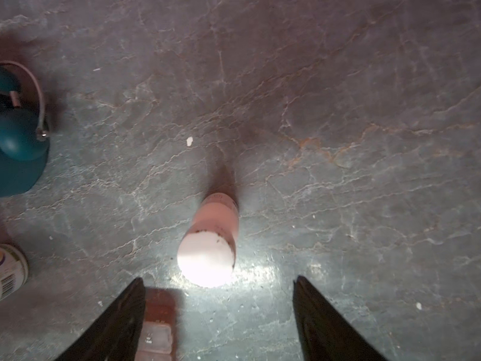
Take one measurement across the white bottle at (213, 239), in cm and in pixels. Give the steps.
Physical span ≈ 2.8 cm
Endpoints: (184, 237), (235, 242)
Apparent span = √((235 - 184)² + (242 - 237)²) = 51 px
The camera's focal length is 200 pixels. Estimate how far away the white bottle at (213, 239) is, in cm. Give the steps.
Depth = focal length × physical span / apparent span = 200 × 2.8 / 51 = 11.0 cm
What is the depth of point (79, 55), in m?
0.17
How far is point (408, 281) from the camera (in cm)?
16.9
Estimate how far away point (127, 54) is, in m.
0.17
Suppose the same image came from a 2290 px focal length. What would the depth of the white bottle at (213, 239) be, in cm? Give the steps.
Depth = focal length × physical span / apparent span = 2290 × 2.8 / 51 = 125.7 cm
